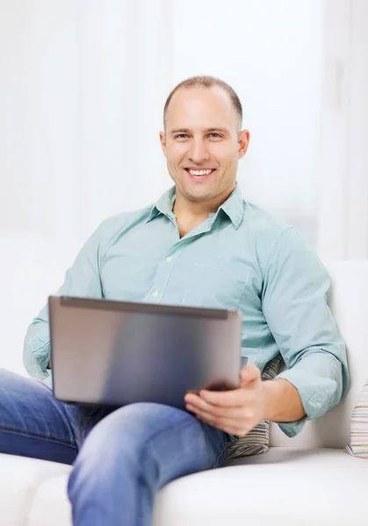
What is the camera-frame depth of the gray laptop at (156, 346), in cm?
311.5
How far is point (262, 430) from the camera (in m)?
3.373
